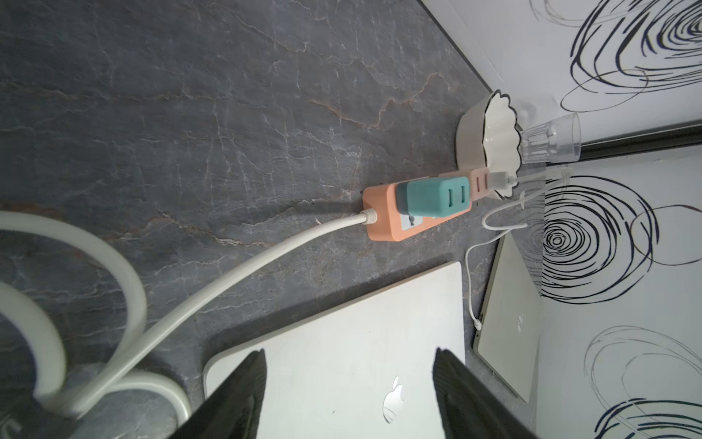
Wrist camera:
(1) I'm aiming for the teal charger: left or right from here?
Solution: Right.
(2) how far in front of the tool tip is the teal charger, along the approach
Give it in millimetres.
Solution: 109 millimeters.
